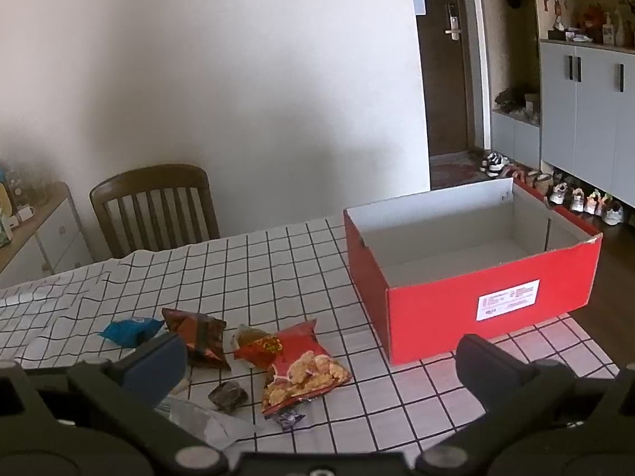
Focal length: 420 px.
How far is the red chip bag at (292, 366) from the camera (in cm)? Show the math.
Actual span ~ 7.5 cm
Endpoints: (276, 333), (308, 398)
Span in pixels = sqrt((308 - 276)**2 + (398 - 333)**2) = 72 px
Distance = focal length * actual span / span in pixels = 420 * 7.5 / 72 = 43.8 cm
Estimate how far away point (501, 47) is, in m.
2.707
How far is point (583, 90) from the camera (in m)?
1.885
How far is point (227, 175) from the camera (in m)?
1.365
